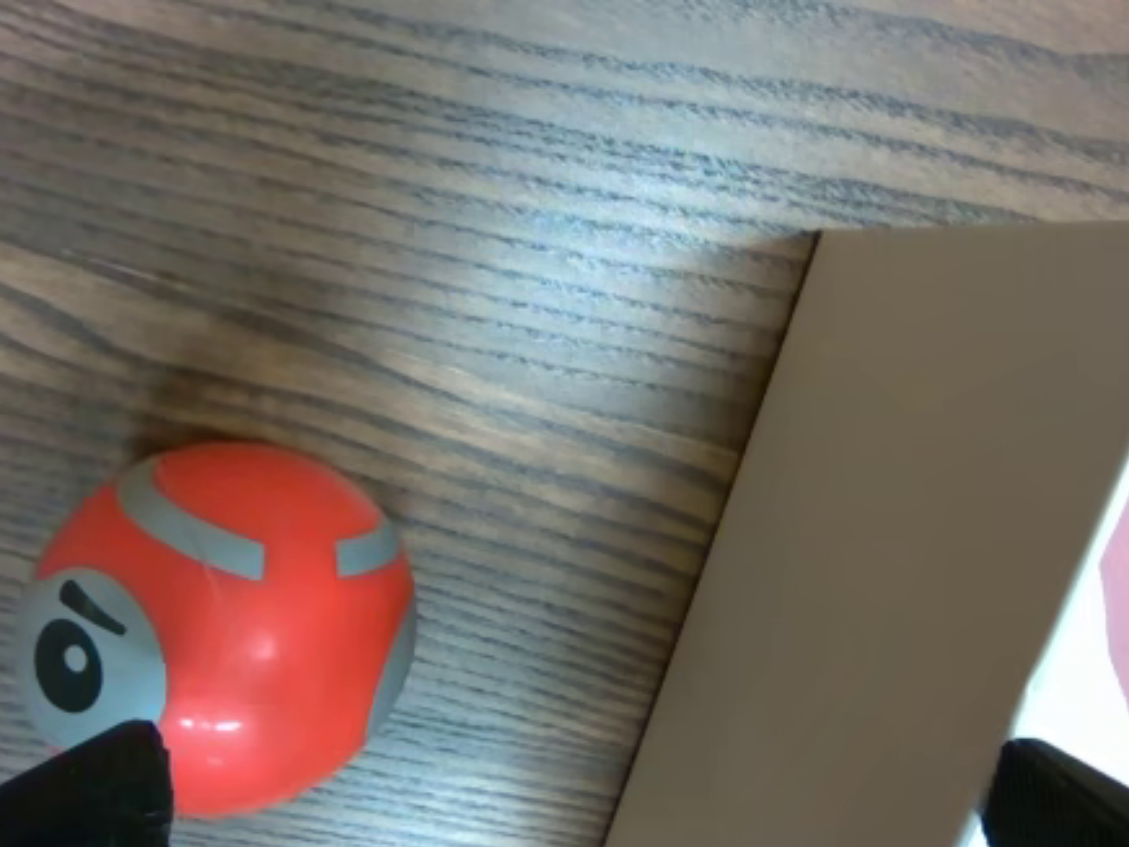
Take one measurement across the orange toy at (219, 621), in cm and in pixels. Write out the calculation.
Real size ≈ 5.4 cm
Opposite edges: (56, 536), (387, 708)
Apparent size = √((387 - 56)² + (708 - 536)²) = 373 px
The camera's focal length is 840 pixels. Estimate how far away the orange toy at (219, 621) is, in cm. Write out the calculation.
Depth = focal length × real size / apparent size = 840 × 5.4 / 373 = 12.2 cm
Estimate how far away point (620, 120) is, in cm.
15.9
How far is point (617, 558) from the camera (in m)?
0.18
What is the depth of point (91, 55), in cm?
13.9
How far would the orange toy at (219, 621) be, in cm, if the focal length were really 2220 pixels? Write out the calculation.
Depth = focal length × real size / apparent size = 2220 × 5.4 / 373 = 32.1 cm
